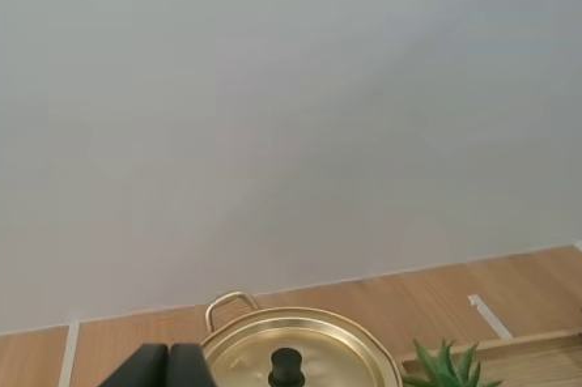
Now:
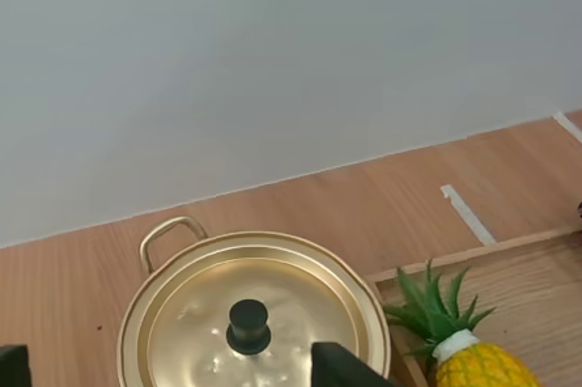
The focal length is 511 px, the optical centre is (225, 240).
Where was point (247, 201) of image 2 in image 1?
[296, 298]
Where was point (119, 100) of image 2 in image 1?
[199, 208]
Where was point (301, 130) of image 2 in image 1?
[343, 241]
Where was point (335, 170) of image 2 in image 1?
[373, 278]
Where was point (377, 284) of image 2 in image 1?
[403, 362]
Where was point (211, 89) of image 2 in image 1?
[269, 204]
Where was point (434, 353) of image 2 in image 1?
out of view
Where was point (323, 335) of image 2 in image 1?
out of view
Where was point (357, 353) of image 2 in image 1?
out of view
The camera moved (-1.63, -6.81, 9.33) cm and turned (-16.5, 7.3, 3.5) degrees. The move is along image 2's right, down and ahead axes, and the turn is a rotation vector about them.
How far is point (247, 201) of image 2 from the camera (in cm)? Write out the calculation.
In image 1: (296, 298)
Lens distortion: small
With the camera's turn undone = (296, 298) rotated by (16.5, -7.3, -3.5) degrees = (229, 147)
Parallax in y = 147 - 201 = -54 px
Pixels from centre = 147 - 240 = -93 px
Depth = (focal length * move down - pixels from centre * move ahead) / parallax = (511 * (-6.81) - (-93) * 9.33) / (-54) = (-3479.91 - (-867.69)) / (-54) = -2612.22 / (-54) = 48.4 cm
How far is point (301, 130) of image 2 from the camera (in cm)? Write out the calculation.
In image 1: (343, 241)
Lens distortion: small
With the camera's turn undone = (343, 241) rotated by (16.5, -7.3, -3.5) degrees = (274, 86)
Parallax in y = 86 - 130 = -44 px
Pixels from centre = 86 - 240 = -154 px
Depth = (focal length * move down - pixels from centre * move ahead) / parallax = (511 * (-6.81) - (-154) * 9.33) / (-44) = (-3479.91 - (-1436.82)) / (-44) = -2043.09 / (-44) = 46.4 cm
